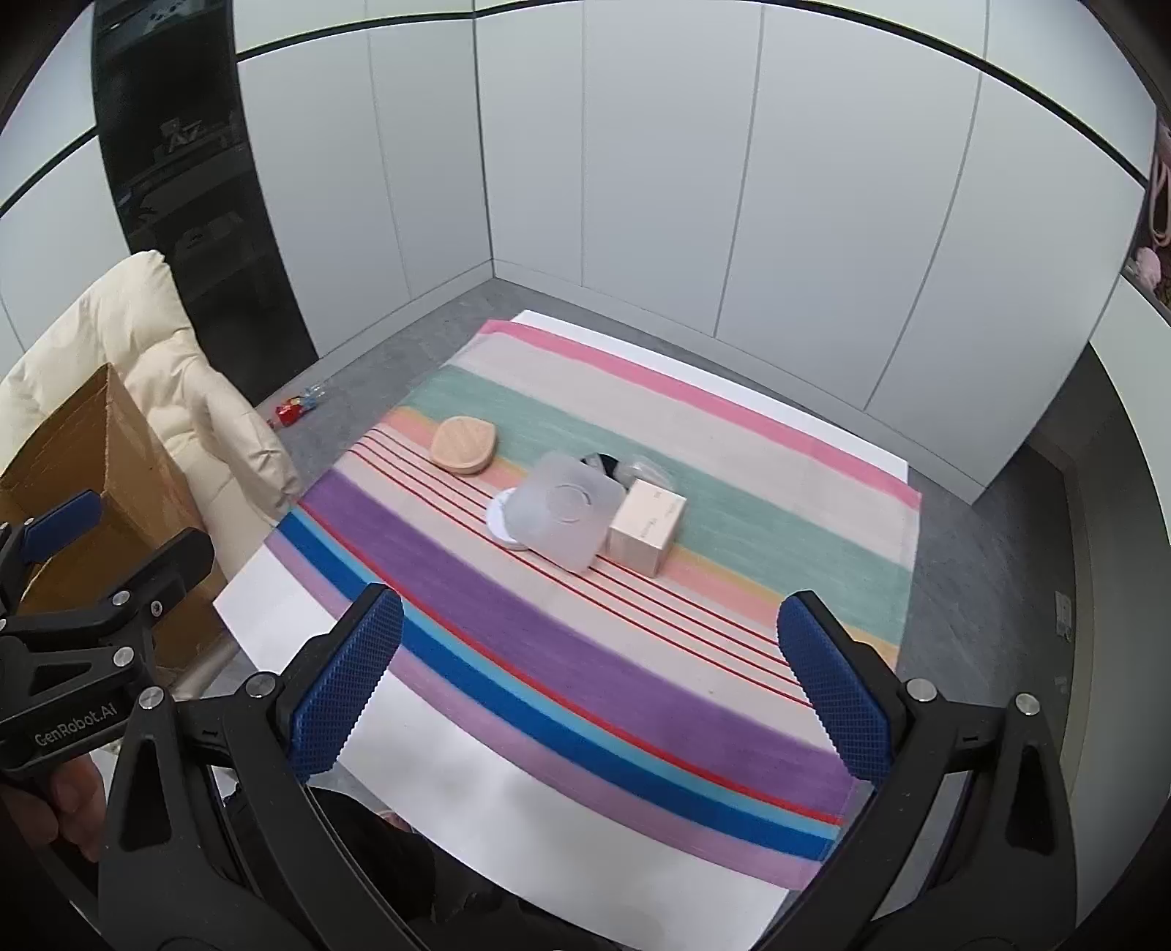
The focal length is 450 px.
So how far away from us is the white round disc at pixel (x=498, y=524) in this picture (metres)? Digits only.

0.378

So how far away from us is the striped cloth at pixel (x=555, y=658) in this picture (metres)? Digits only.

0.318

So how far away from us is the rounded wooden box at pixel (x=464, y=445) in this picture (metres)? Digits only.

0.433

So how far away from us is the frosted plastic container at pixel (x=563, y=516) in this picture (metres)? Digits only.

0.354

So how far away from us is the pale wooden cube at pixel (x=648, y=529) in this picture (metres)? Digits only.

0.333

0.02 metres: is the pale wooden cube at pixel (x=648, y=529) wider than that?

yes

